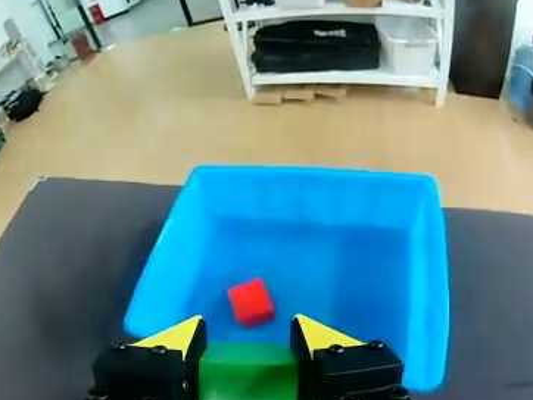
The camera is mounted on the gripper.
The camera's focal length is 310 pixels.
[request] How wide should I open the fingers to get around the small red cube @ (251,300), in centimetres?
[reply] About 3.1 centimetres.
